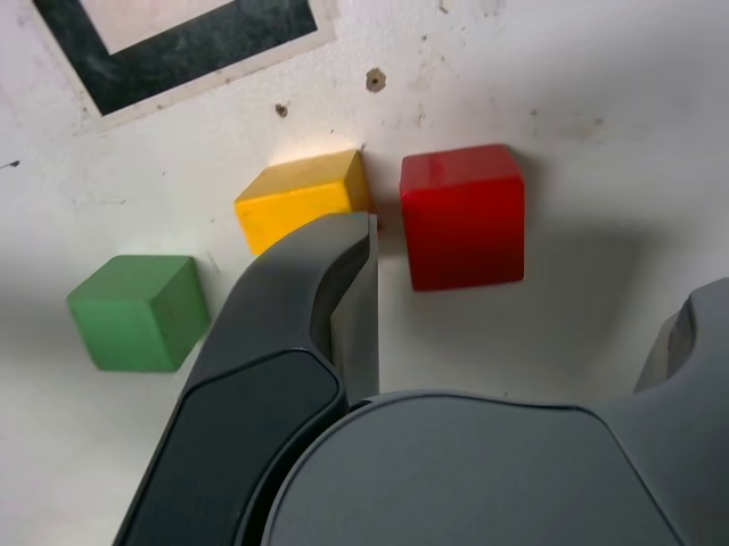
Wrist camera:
If y coordinates were measured upward from the bottom edge of the photo, which of the red cube @ (x=461, y=196) or the green cube @ (x=140, y=315) would have the larger y?
1. the red cube
2. the green cube

1

If the red cube @ (x=461, y=196) is tapped gently on its right side as the camera sees it, so it shifts a bit, are the yellow cube @ (x=292, y=193) and the red cube @ (x=461, y=196) further apart or closer together afterwards?
1. closer together
2. further apart

1

Would the red cube @ (x=461, y=196) have a smaller row number than the green cube @ (x=140, y=315) in an image array where row 0 is the top?
1. no
2. yes

2

After rotating the image 360 degrees, is the yellow cube @ (x=292, y=193) on the left or right of the red cube @ (x=461, y=196)?
1. right
2. left

2

